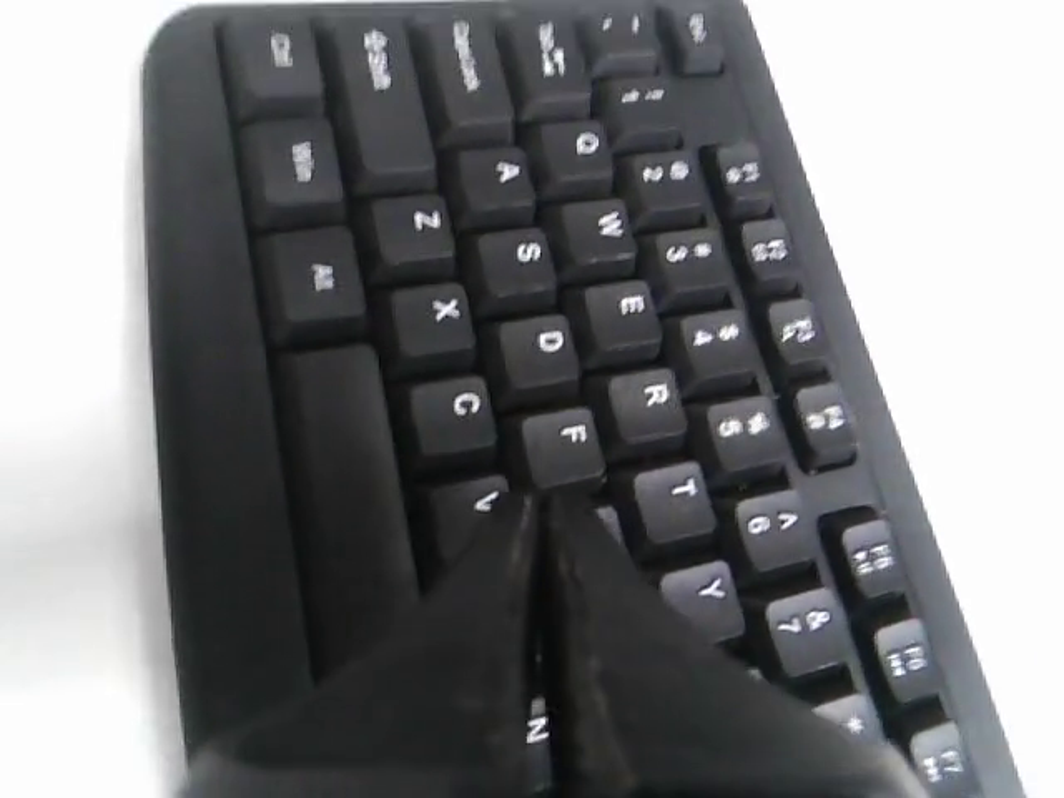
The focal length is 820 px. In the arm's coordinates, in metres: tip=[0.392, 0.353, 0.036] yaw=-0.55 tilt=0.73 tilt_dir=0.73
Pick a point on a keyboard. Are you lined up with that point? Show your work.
Keyboard: pixel (477, 250)
Where the gripper would land if it went straight down: (501, 604)
Offset right in the image ~ -0.007 m
Offset up in the image ~ 0.067 m
Image right, in the arm's axes = (cos(yaw), sin(yaw)) = (cos(-0.55), sin(-0.55)) = (0.853, -0.523)
Image up, in the arm's axes = (-sin(yaw), cos(yaw)) = (0.523, 0.853)
Move = offset right * image right + offset up * image up = -0.007 * (0.853, -0.523) + 0.067 * (0.523, 0.853) = (0.029, 0.061) m
New position = tip + move = (0.392, 0.353) + (0.029, 0.061) = (0.421, 0.414) m
Length of the move = sqrt(0.029**2 + 0.061**2) = 0.068 m
Lined up (within 0.02 m)? 0.068 >= 0.02, so no
